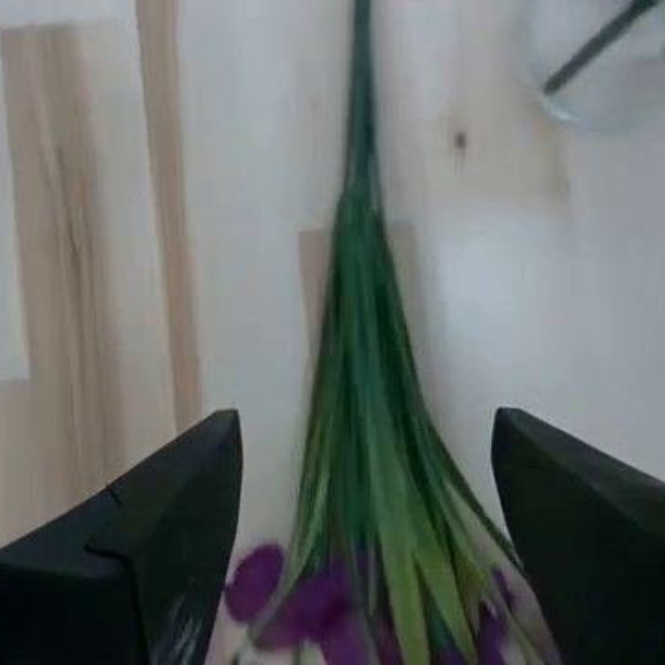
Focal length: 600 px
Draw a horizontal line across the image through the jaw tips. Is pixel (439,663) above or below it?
Below.
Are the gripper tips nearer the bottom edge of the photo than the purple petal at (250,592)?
No.
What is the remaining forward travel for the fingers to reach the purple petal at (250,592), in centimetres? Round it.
About 5 centimetres.
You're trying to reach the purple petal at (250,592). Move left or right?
Left.
